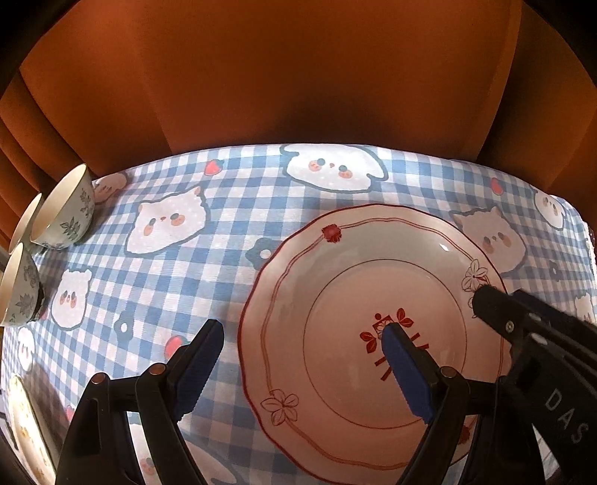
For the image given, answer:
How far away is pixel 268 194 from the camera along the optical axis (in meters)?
0.20

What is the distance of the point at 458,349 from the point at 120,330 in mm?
263

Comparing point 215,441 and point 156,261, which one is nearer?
point 215,441

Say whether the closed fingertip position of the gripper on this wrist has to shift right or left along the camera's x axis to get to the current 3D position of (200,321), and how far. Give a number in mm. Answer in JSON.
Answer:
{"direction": "left", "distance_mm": 72}

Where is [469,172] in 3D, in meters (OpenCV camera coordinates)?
(0.192, -0.101, 0.195)

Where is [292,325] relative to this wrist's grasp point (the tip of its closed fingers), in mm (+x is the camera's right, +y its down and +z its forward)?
(-4, 3, 0)

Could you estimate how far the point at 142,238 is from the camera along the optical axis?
192mm

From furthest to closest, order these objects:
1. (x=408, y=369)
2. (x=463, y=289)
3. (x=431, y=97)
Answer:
(x=431, y=97) > (x=463, y=289) > (x=408, y=369)

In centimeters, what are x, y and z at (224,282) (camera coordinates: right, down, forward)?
(-5.7, 1.6, 16.5)

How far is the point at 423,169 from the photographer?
203 millimetres

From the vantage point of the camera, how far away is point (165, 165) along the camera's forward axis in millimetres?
243

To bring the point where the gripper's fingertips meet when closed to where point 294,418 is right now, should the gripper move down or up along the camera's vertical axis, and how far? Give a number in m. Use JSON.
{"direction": "down", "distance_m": 0.045}

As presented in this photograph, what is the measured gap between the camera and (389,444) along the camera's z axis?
9.2 centimetres

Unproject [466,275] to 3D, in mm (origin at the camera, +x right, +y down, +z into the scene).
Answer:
(115, 10, 130)

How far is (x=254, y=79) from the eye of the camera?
0.546 ft

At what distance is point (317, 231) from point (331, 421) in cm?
11.5

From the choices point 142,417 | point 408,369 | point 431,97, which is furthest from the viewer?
point 431,97

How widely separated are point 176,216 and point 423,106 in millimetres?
271

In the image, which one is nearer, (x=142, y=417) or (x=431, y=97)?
(x=142, y=417)

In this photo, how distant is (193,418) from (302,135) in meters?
0.28

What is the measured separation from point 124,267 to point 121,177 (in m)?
0.18

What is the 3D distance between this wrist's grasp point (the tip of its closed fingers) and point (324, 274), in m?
0.03

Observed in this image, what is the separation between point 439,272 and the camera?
0.464 ft

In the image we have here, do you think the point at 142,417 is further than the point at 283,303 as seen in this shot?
No

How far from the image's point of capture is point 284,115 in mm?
207

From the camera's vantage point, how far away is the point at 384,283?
0.15m

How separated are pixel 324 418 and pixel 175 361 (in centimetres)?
8.3
